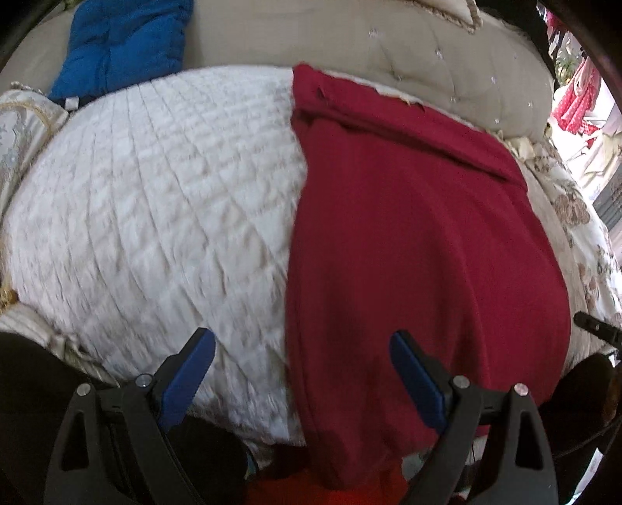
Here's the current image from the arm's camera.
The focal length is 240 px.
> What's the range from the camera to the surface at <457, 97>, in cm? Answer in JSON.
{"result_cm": 38.3}
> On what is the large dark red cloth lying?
The dark red cloth is lying on a white quilted cover.
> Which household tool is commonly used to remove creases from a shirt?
An iron
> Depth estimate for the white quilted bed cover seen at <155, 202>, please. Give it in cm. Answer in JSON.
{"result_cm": 16.7}
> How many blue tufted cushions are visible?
One
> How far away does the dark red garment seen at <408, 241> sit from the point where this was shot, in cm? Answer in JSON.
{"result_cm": 15.8}
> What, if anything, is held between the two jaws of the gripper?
Nothing
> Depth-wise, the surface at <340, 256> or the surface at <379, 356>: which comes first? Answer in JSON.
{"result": "surface at <379, 356>"}
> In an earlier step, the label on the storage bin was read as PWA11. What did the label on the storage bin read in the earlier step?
The label on the storage bin read PWA11.
